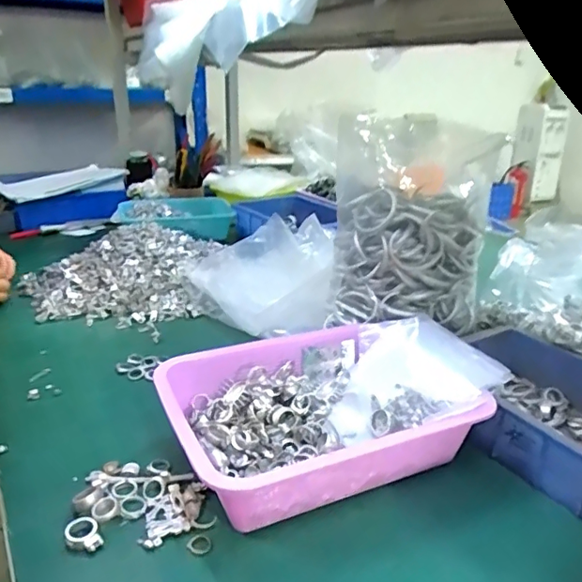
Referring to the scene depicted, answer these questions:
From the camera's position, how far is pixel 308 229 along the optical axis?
1015 mm

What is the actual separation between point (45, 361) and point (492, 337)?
0.605 meters

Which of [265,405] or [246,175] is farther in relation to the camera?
[246,175]

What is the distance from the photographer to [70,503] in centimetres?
46.5

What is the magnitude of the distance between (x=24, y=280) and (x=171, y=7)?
1.793ft

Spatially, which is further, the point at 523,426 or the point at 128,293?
the point at 128,293

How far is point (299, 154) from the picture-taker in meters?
1.681

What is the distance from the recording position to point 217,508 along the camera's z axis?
48.3 centimetres

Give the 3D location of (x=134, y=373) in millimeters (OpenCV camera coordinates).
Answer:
(-207, 109, 699)

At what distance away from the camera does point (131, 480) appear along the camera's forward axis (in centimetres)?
50.3

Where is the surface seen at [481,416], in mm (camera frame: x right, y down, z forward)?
(180, 118, 498)

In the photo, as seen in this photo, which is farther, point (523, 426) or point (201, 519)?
point (523, 426)

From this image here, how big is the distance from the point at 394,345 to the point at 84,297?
535 millimetres

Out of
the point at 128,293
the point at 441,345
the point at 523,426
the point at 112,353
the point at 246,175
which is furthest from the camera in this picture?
the point at 246,175

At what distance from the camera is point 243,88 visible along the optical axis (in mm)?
2648

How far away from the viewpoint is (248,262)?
898 mm

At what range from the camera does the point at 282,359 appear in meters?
0.619

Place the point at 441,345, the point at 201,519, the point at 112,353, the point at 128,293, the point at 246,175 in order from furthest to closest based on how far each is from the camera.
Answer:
the point at 246,175
the point at 128,293
the point at 112,353
the point at 441,345
the point at 201,519

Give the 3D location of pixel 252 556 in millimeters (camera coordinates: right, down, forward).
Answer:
(-32, 218, 433)

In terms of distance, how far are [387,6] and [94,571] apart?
60.0 cm

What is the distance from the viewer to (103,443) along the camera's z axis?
572mm

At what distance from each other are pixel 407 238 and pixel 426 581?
0.394 m

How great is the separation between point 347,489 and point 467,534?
0.360 ft
